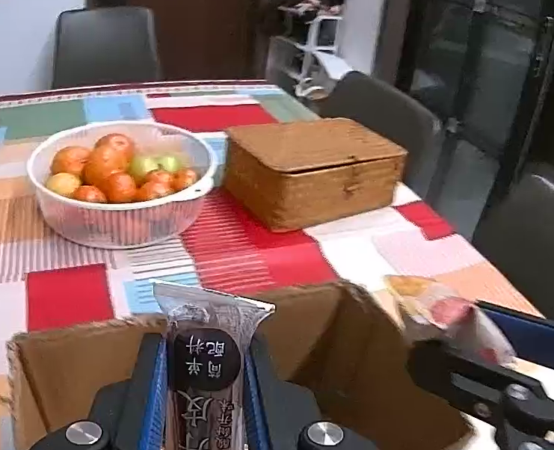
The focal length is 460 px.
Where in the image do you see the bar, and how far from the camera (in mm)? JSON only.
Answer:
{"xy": [206, 418], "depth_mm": 103}

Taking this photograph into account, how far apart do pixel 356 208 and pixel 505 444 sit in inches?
23.24

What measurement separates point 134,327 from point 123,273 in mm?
266

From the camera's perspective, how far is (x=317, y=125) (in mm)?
729

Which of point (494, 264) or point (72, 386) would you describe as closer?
point (72, 386)

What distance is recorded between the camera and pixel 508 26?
4.553 ft

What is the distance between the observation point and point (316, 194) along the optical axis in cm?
61.8

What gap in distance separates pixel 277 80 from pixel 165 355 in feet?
7.879

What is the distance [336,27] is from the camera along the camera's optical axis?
7.099 ft

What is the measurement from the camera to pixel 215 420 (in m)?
0.103

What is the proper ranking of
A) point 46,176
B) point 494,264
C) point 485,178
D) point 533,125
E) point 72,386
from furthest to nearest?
point 485,178 → point 533,125 → point 494,264 → point 46,176 → point 72,386

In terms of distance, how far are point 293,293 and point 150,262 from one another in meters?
0.277

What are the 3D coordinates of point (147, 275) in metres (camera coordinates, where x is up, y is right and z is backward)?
(-0.058, -0.147, -0.508)

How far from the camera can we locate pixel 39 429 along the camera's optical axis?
23.3 centimetres

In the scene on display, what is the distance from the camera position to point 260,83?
122.2cm

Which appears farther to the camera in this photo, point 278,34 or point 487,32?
point 278,34

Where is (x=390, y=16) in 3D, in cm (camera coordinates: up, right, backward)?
(89.9, 52.1, -181.9)

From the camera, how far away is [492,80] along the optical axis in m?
1.525
